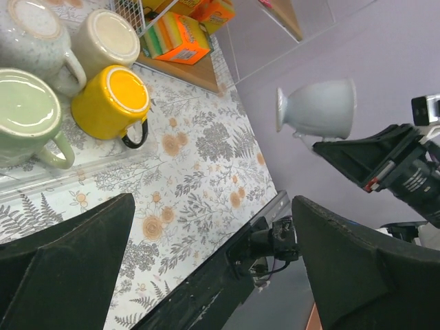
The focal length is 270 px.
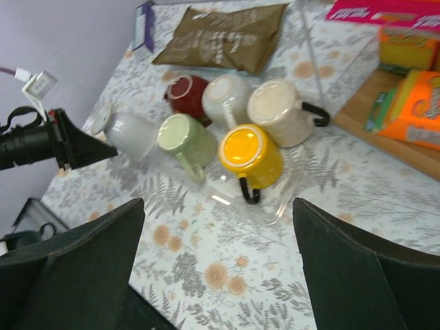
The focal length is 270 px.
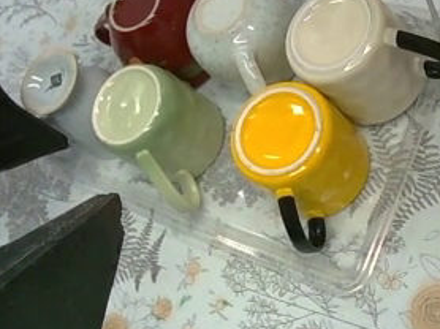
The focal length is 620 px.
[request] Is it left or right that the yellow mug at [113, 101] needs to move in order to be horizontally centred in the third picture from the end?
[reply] Right
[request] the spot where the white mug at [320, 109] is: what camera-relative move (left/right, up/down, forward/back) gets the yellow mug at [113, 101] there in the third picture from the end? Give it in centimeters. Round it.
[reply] 27 cm to the right, 1 cm down and 1 cm back
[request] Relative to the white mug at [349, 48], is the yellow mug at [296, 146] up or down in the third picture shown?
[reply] Down
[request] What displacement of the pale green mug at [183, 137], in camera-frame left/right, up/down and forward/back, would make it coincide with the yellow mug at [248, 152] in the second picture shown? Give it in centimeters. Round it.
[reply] 11 cm to the right, 3 cm down and 7 cm back
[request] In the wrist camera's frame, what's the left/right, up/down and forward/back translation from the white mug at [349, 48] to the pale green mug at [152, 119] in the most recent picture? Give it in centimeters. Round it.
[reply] 15 cm to the left, 5 cm down and 5 cm forward
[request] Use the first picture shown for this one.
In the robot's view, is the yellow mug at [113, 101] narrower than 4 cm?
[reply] No
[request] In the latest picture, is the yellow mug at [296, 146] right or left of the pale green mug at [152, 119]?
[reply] Right
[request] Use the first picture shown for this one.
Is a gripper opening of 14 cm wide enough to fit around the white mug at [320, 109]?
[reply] Yes
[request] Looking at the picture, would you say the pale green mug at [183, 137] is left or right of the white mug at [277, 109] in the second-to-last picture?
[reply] Left
